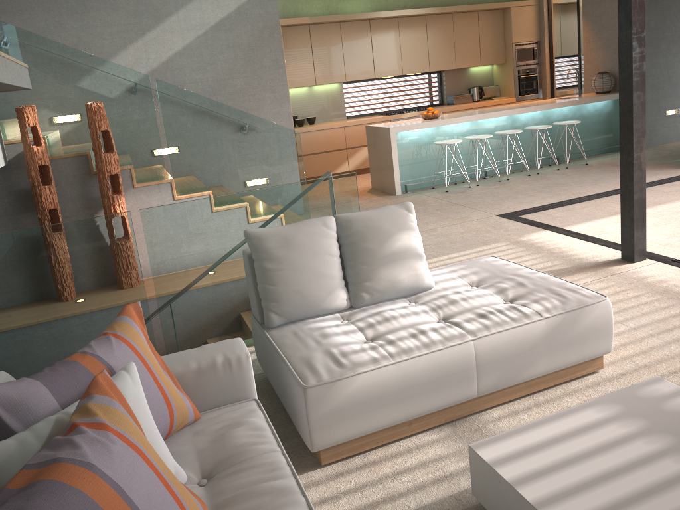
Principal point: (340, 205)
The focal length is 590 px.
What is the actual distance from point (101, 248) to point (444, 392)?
201cm

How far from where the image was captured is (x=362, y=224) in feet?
10.2

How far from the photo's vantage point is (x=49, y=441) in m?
1.50

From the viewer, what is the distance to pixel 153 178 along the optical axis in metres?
5.35

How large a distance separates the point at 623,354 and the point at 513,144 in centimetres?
578

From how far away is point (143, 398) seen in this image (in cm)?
179

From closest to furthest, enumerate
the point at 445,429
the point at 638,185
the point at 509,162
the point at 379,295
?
the point at 445,429 → the point at 379,295 → the point at 638,185 → the point at 509,162

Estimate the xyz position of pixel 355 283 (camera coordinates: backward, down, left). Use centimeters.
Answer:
(-307, 41, -8)

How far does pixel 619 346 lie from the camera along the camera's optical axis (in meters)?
3.15

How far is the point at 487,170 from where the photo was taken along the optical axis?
8.21 m

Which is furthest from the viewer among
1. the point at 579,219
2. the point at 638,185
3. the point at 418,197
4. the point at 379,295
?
the point at 418,197

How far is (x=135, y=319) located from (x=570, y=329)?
6.34ft

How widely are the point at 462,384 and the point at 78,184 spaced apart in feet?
12.7

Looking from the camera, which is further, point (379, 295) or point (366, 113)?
point (366, 113)

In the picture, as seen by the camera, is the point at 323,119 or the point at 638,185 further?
the point at 323,119

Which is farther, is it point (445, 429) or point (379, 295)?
point (379, 295)

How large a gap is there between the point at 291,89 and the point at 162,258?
6.73 m

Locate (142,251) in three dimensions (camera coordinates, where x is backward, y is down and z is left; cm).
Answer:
(-533, 41, 179)

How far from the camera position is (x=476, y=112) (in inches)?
329

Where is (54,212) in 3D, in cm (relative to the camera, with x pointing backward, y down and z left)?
(-491, 5, 239)

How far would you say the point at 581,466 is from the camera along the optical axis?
191cm

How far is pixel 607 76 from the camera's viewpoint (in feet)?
29.7

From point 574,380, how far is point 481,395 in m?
0.57
